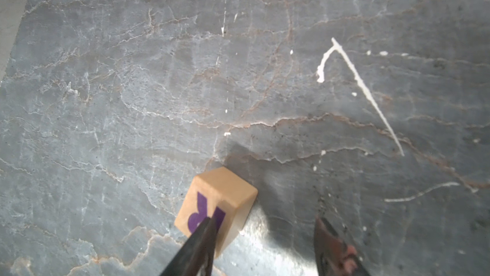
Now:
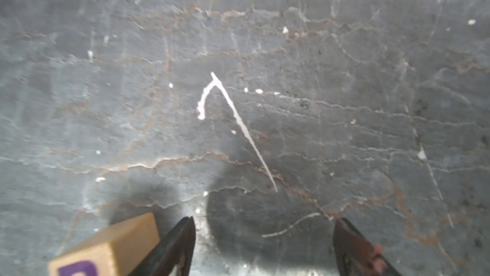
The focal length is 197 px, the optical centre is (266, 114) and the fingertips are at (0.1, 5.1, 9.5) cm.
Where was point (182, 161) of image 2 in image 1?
[300, 121]
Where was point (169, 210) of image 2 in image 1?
[287, 165]
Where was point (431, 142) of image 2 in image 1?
out of view
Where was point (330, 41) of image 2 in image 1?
out of view
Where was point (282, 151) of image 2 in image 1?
[410, 113]
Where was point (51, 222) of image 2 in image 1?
[188, 167]
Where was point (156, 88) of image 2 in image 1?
[278, 55]
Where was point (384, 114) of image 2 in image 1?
out of view
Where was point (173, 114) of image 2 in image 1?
[293, 77]
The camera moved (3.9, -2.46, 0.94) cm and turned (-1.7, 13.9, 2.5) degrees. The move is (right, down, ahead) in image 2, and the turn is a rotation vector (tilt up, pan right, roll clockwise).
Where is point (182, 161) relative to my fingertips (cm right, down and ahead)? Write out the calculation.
Same point in image 1: (300, 121)
Lens distortion: small
Corrected for the turn = (300, 121) rotated by (1.7, -13.9, -2.5) degrees = (252, 115)
Disparity in x = 252 - 182 = 70 px
Pixels from centre = 252 - 266 = -14 px
Depth = (focal length * move right - pixels from centre * move ahead) / disparity = (197 * 3.9 - (-14) * 0.94) / 70 = (768.3 - (-13.16)) / 70 = 781.46 / 70 = 11.2 cm
Right of the camera: about -4.8 cm
Down from the camera: about 2.5 cm
From the fingertips = (right, down, depth) - fingertips = (-4.8, 2.5, 11.2) - (0.1, 5.1, 9.5) = (-4.9, -2.6, 1.7) cm
Between the fingers? no
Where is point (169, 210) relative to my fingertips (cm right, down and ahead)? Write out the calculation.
Same point in image 1: (287, 165)
Lens distortion: small
Corrected for the turn = (287, 165) rotated by (1.7, -13.9, -2.5) degrees = (241, 159)
Disparity in x = 241 - 169 = 72 px
Pixels from centre = 241 - 266 = -25 px
Depth = (focal length * move right - pixels from centre * move ahead) / disparity = (197 * 3.9 - (-25) * 0.94) / 72 = (768.3 - (-23.5)) / 72 = 791.8 / 72 = 11.0 cm
Right of the camera: about -5.4 cm
Down from the camera: about 5.0 cm
From the fingertips = (right, down, depth) - fingertips = (-5.4, 5.0, 11.0) - (0.1, 5.1, 9.5) = (-5.5, -0.1, 1.5) cm
Between the fingers? no
